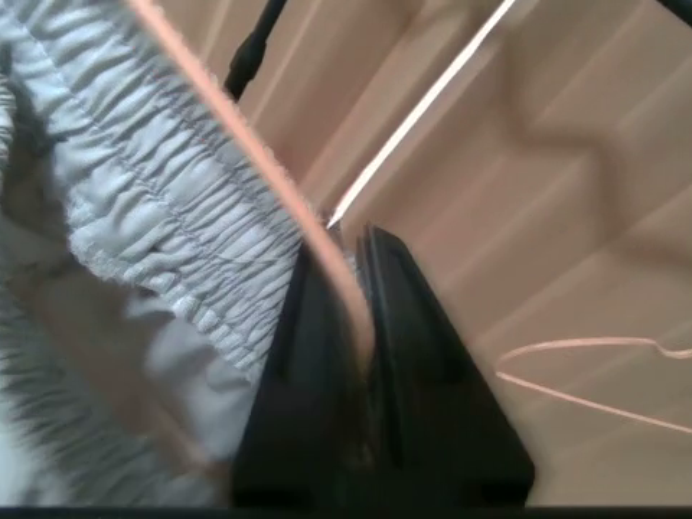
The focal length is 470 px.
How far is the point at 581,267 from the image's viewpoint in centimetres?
58.4

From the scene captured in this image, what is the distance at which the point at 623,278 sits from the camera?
22.19 inches

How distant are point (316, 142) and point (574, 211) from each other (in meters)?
0.378

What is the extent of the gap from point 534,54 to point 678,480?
1.822 feet

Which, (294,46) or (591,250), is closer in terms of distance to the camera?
(591,250)

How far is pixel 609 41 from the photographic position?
1.598 ft

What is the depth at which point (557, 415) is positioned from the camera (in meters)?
0.679

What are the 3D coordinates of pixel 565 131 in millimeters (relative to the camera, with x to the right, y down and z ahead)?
(246, -144, 546)

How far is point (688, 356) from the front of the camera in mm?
557

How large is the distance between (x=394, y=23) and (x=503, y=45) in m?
0.141

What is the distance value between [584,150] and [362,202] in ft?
1.016

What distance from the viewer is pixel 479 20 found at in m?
0.557

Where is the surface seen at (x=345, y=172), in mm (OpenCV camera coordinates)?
(-3, -135, 733)

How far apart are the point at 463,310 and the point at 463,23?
1.248 ft

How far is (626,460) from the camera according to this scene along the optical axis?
645 millimetres

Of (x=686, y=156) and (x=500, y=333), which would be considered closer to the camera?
(x=686, y=156)

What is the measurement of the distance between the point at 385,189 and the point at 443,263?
13.6cm

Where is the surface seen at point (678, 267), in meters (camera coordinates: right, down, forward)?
(0.356, 0.009, 0.527)

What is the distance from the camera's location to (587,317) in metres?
0.603

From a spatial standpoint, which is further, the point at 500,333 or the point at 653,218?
the point at 500,333

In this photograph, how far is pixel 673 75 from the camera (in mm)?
475
